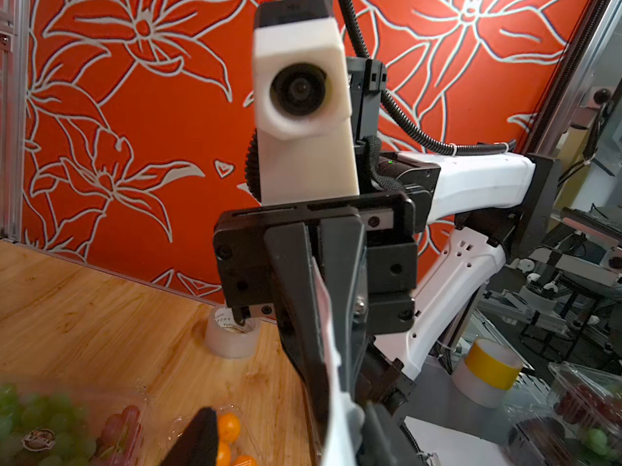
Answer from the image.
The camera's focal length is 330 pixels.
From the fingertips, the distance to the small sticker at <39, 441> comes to 0.305 metres.
